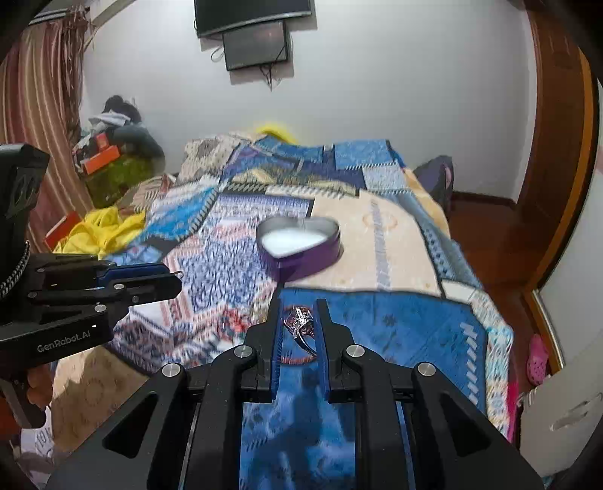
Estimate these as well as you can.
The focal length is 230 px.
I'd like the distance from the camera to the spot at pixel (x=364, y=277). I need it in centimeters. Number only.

23.1

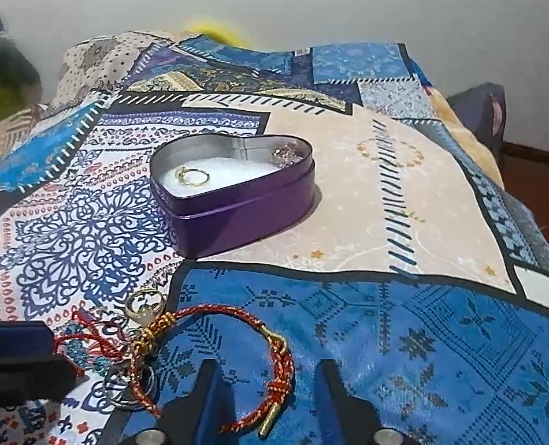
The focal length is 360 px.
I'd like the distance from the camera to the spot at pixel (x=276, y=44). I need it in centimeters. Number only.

133.9

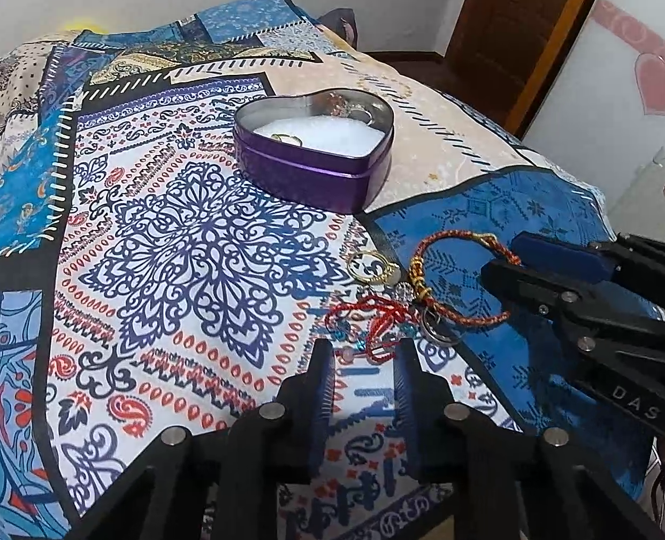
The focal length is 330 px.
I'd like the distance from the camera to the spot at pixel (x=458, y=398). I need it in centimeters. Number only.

11.6

